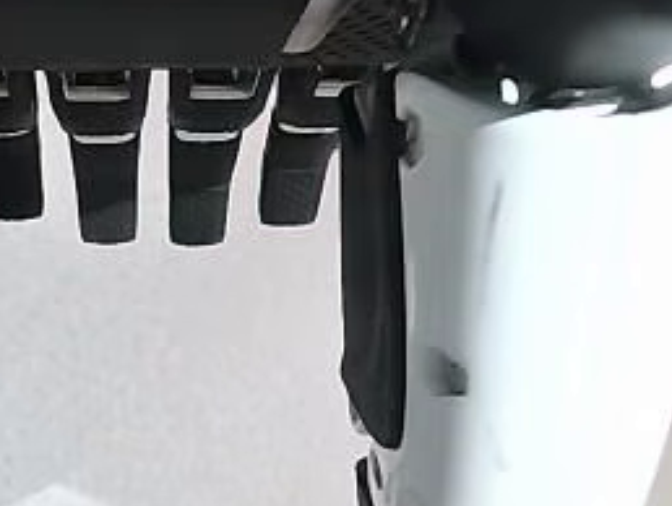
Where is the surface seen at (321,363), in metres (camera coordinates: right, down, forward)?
(-0.015, 0.100, 0.771)

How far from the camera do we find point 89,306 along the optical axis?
0.601m

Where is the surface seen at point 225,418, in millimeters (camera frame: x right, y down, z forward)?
(-91, 135, 680)

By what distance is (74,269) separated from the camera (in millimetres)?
597

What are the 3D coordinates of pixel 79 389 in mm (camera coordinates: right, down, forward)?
(-185, 99, 583)

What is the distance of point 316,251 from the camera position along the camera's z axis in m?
0.797

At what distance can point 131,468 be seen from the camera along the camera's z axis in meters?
0.605

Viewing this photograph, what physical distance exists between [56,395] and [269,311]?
0.740 ft

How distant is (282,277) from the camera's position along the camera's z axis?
2.486ft

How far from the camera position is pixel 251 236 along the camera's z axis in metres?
0.740

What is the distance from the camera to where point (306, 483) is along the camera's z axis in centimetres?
73.0

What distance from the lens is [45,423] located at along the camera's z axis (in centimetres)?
55.9

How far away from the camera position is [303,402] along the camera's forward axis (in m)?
0.745
